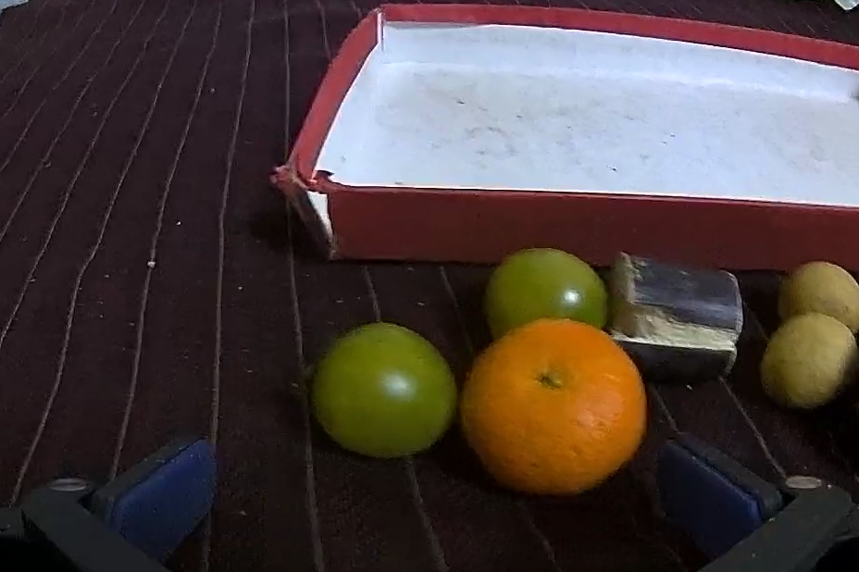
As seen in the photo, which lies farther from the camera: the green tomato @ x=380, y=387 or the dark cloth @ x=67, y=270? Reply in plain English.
The dark cloth, by depth.

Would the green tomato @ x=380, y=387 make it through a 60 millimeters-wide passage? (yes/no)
Yes.

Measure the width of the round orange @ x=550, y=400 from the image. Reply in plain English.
Roughly 41 millimeters.

